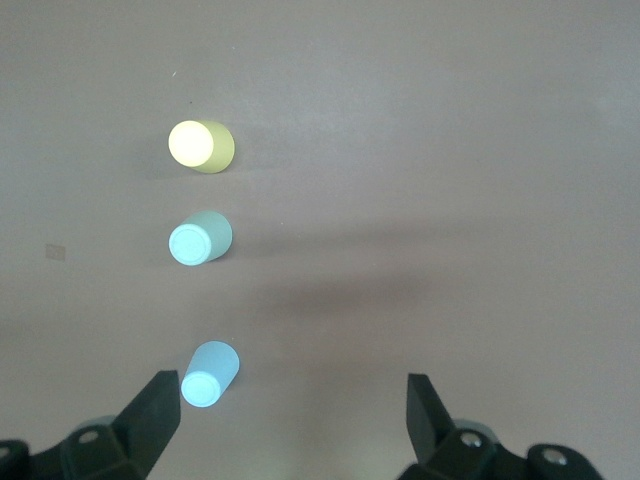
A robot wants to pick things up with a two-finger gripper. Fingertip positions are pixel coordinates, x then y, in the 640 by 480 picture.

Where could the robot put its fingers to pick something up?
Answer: [[184, 214], [216, 264]]

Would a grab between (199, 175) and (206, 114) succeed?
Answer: Yes

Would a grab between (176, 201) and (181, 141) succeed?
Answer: No

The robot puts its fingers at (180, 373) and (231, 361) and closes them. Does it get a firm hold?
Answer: Yes

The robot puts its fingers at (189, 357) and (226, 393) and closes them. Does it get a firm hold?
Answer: Yes

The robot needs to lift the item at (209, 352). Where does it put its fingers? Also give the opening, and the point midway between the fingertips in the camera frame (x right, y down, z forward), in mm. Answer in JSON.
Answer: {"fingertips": [[183, 362], [233, 387]], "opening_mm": 84, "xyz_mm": [-170, 199, 574]}

